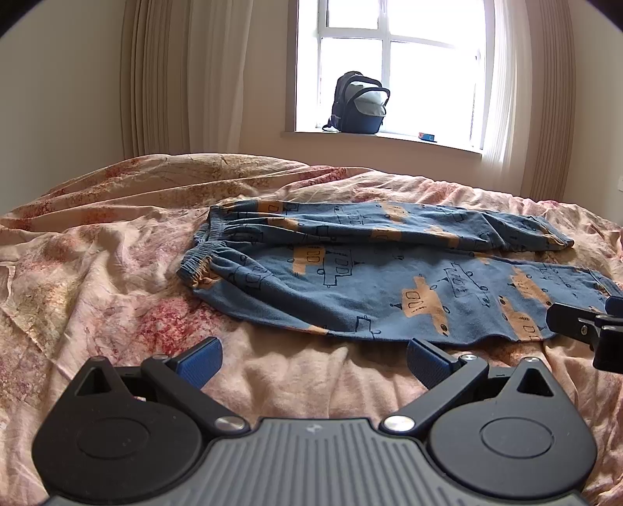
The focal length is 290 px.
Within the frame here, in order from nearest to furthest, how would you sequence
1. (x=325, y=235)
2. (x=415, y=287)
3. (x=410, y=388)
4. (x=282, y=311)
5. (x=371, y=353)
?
(x=410, y=388) → (x=371, y=353) → (x=282, y=311) → (x=415, y=287) → (x=325, y=235)

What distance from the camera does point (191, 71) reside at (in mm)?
1470

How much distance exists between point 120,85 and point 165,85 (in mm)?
458

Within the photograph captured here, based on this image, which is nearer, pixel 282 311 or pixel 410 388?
pixel 410 388

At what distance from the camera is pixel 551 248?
1.296 feet

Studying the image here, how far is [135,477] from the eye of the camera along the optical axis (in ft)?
0.12

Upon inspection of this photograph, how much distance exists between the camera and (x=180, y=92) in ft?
5.11

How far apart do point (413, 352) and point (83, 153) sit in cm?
220.7

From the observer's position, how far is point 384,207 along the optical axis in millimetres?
488

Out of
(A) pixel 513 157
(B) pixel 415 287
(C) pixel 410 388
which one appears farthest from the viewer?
(A) pixel 513 157

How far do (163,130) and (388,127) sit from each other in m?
1.71

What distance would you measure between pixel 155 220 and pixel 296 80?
1.56 meters

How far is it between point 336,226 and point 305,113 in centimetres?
175.7

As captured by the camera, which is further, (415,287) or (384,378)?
(415,287)

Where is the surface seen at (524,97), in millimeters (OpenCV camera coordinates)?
(1232, -1013, 1139)

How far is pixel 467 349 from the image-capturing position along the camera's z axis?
23.3 centimetres

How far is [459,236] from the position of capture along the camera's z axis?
1.250 ft

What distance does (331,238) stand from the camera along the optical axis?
37.4cm

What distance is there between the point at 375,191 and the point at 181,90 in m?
1.79

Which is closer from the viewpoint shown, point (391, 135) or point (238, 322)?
point (238, 322)

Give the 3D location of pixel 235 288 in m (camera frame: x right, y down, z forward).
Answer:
(-0.078, 0.019, 0.276)

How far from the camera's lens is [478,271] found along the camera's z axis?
332 mm

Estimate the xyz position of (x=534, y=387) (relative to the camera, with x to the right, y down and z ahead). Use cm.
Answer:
(7.3, 4.0, 7.0)
